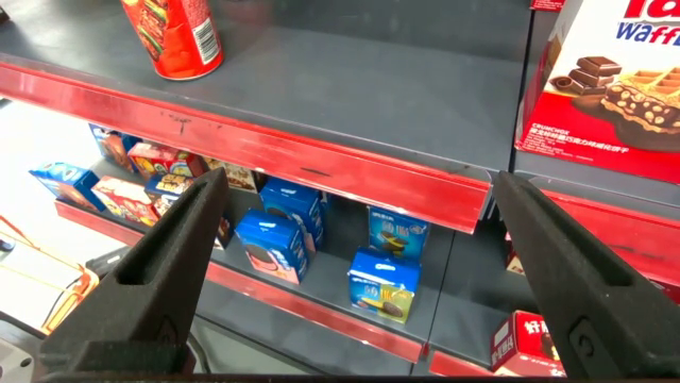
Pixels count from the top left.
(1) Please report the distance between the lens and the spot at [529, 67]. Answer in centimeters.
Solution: 30.2
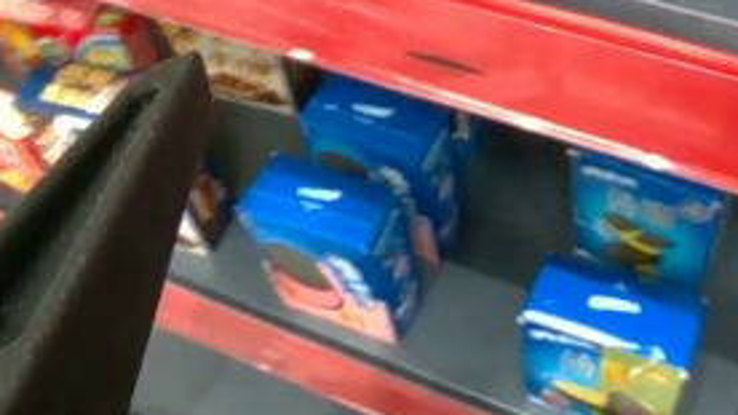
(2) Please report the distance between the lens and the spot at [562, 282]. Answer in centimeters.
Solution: 51.1
